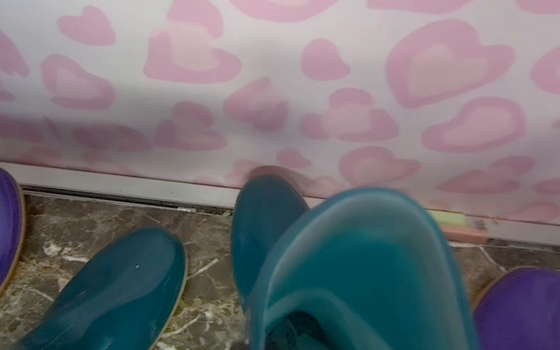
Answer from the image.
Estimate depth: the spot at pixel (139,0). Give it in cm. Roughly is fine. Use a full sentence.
From the lens, the spot at pixel (139,0) is about 21 centimetres away.

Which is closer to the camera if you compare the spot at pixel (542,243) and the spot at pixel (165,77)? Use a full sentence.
Between the spot at pixel (542,243) and the spot at pixel (165,77), the one more in the foreground is the spot at pixel (165,77).

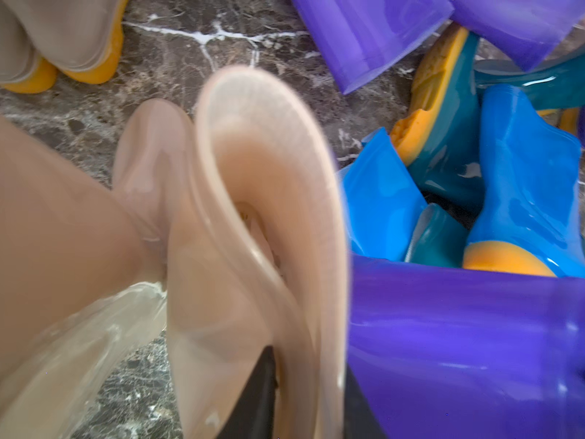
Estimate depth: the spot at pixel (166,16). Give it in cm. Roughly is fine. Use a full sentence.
From the lens, the spot at pixel (166,16) is about 31 centimetres away.

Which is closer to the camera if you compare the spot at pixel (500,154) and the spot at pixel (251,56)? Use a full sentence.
Between the spot at pixel (500,154) and the spot at pixel (251,56), the one more in the foreground is the spot at pixel (500,154).

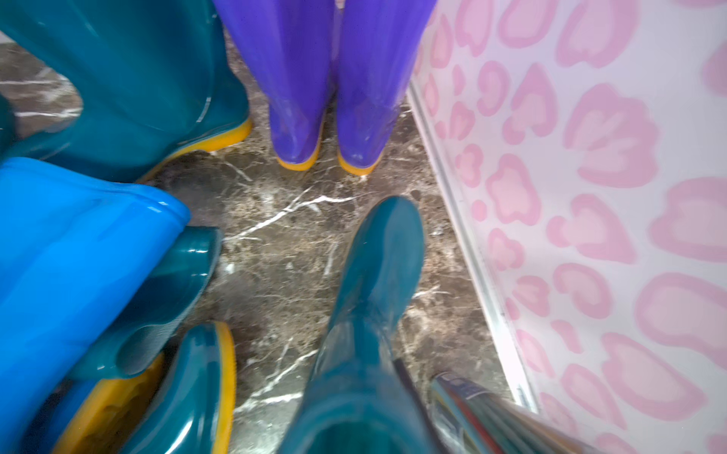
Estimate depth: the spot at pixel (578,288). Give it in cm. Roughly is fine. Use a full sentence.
From the lens, the spot at pixel (578,288) is about 28 centimetres away.

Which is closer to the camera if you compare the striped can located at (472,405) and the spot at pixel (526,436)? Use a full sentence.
Between the striped can located at (472,405) and the spot at pixel (526,436), the one more in the foreground is the spot at pixel (526,436).

